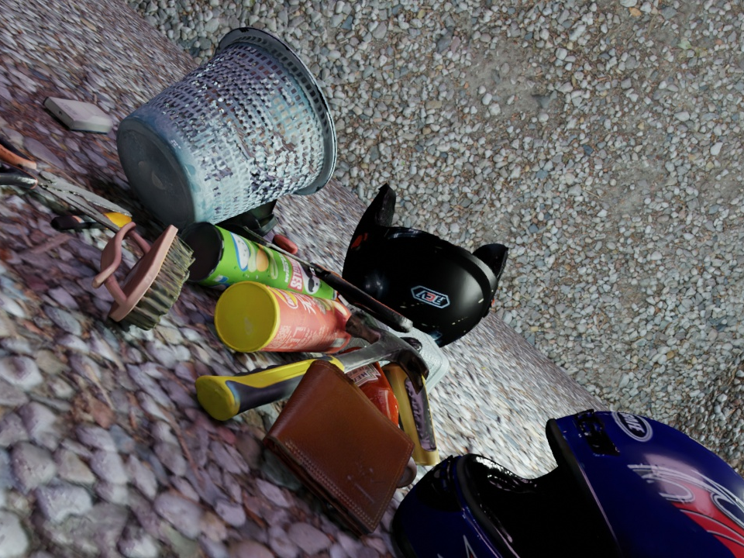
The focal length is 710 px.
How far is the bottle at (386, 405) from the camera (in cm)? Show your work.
Opposite edges: (352, 348), (412, 482)
Actual size across the line of sight: about 15.8 cm
Size in pixels = sqrt((412 - 352)^2 + (482 - 348)^2) = 147 px
Distance = focal length * actual size / size in pixels = 710 * 15.8 / 147 = 76.3 cm
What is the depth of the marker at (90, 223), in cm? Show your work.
Opposite edges: (50, 224), (131, 218)
Actual size across the line of sight: about 8.1 cm
Size in pixels = sqrt((131 - 50)^2 + (224 - 218)^2) = 81 px
Distance = focal length * actual size / size in pixels = 710 * 8.1 / 81 = 71.0 cm
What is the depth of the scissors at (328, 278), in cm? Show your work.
Opposite edges: (245, 227), (409, 330)
Actual size across the line of sight: about 22.9 cm
Size in pixels = sqrt((409 - 245)^2 + (330 - 227)^2) = 194 px
Distance = focal length * actual size / size in pixels = 710 * 22.9 / 194 = 83.8 cm
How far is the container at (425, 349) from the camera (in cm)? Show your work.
Opposite edges: (353, 310), (448, 359)
Actual size across the line of sight: about 14.3 cm
Size in pixels = sqrt((448 - 353)^2 + (359 - 310)^2) = 107 px
Distance = focal length * actual size / size in pixels = 710 * 14.3 / 107 = 94.9 cm
